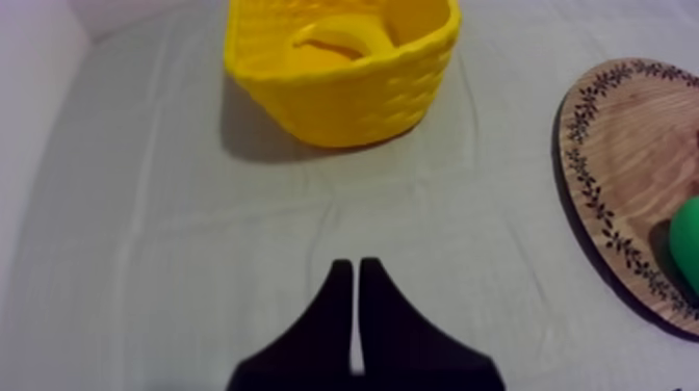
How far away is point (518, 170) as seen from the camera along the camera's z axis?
0.335m

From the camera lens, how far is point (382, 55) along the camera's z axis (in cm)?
25.9

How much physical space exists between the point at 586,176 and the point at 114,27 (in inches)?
27.94

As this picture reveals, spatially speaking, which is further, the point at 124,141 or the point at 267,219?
the point at 124,141

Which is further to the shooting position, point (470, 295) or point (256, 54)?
point (256, 54)

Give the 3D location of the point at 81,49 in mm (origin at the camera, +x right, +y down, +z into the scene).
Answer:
(-458, -255, 542)

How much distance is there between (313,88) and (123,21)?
0.505 metres

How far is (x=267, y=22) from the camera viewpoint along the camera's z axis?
0.405 meters

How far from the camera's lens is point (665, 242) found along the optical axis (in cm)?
27.3

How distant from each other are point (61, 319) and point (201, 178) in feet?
0.692

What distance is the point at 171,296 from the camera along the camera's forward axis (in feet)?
1.031

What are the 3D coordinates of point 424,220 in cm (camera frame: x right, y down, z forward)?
(6.1, 1.8, 32.3)

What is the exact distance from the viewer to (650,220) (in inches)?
11.34

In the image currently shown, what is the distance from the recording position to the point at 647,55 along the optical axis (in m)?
0.393

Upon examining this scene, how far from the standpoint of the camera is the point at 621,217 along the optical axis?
11.39 inches

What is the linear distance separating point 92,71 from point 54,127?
4.46 inches

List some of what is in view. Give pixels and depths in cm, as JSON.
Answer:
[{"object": "basket", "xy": [343, 103], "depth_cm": 29.0}]

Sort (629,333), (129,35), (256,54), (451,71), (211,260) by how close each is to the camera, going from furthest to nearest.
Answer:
(129,35)
(451,71)
(256,54)
(211,260)
(629,333)
